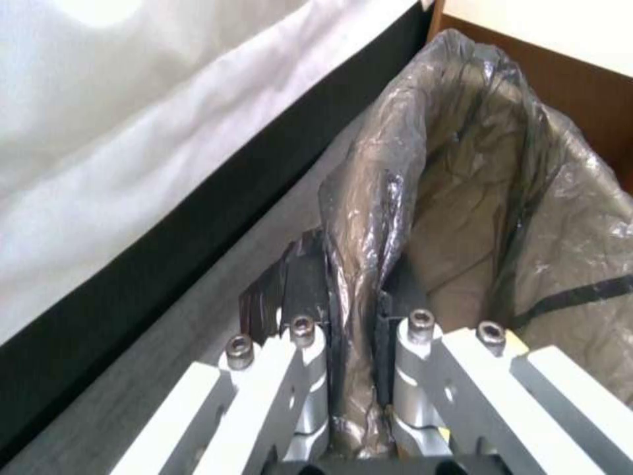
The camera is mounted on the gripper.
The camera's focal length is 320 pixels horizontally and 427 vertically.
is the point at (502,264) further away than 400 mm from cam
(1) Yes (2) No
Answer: (2) No
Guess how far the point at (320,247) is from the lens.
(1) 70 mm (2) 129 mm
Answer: (2) 129 mm
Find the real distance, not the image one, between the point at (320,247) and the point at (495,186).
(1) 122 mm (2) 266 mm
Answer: (1) 122 mm
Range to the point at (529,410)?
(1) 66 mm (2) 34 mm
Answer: (1) 66 mm
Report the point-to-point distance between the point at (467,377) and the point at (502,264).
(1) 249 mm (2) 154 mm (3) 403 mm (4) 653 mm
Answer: (2) 154 mm
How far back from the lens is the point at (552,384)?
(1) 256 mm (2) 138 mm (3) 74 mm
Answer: (3) 74 mm
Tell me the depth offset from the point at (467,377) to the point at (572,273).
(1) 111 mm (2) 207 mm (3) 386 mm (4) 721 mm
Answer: (1) 111 mm
